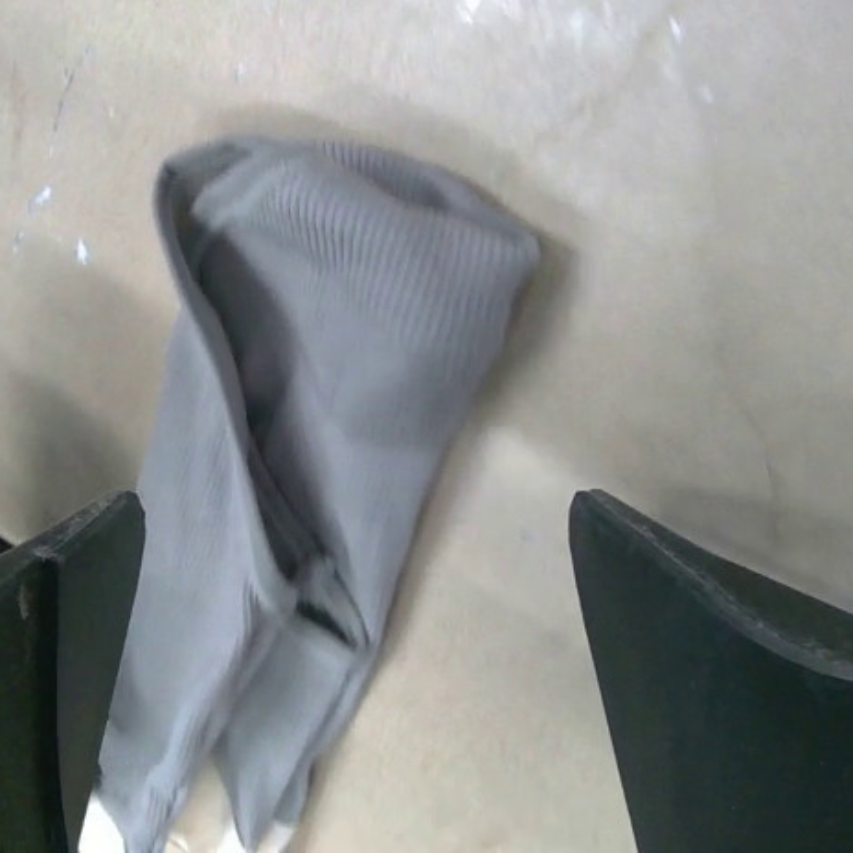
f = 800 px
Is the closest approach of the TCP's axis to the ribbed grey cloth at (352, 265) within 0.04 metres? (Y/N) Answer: Y
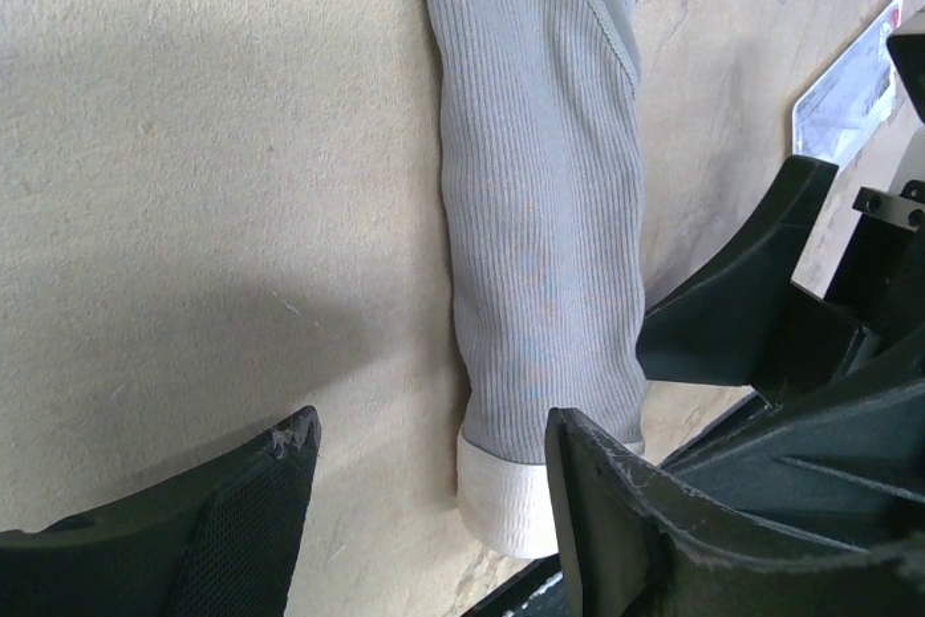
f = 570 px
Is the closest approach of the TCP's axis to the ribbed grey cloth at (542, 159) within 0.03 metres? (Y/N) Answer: N
